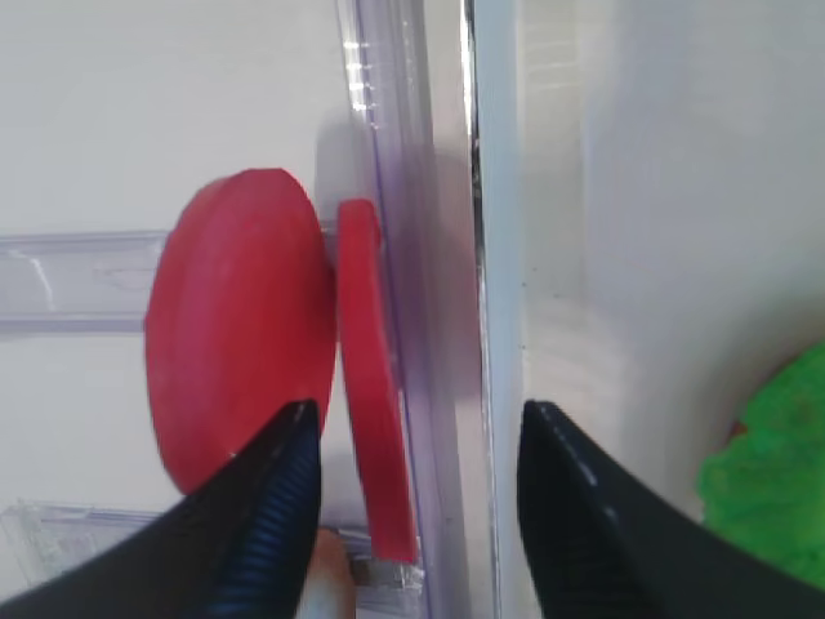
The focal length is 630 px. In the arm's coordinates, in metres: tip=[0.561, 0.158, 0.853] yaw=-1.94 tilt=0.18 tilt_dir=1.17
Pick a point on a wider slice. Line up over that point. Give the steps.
Wider slice: pixel (240, 348)
Going straight down, the gripper lands at: (419, 426)
Gap right in the picture ≈ -0.038 m
Gap up in the picture ≈ 0.010 m
Picture right, in the arm's axes = (cos(yaw), sin(yaw)) = (cos(-1.94), sin(-1.94)) = (-0.361, -0.933)
Picture up, in the arm's axes = (-sin(yaw), cos(yaw)) = (0.933, -0.361)
Move = gap right × picture right + gap up × picture up = -0.038 × (-0.361, -0.933) + 0.010 × (0.933, -0.361) = (0.023, 0.032) m
New position = tip + move = (0.561, 0.158) + (0.023, 0.032) = (0.584, 0.190) m
Length of the move = √(0.023² + 0.032²) = 0.039 m
Already lined up (within 0.02 m)? 0.039 ≥ 0.02, so no
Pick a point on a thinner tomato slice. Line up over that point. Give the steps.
Thinner tomato slice: pixel (374, 424)
Going straight down, the gripper lands at: (419, 426)
Gap right in the picture ≈ -0.008 m
Gap up in the picture ≈ 0.002 m
Picture right, in the arm's axes = (cos(yaw), sin(yaw)) = (cos(-1.94), sin(-1.94)) = (-0.361, -0.933)
Picture up, in the arm's axes = (-sin(yaw), cos(yaw)) = (0.933, -0.361)
Move = gap right × picture right + gap up × picture up = -0.008 × (-0.361, -0.933) + 0.002 × (0.933, -0.361) = (0.005, 0.007) m
New position = tip + move = (0.561, 0.158) + (0.005, 0.007) = (0.566, 0.165) m
Length of the move = √(0.005² + 0.007²) = 0.009 m
Already lined up (within 0.02 m)? 0.009 < 0.02, so yes
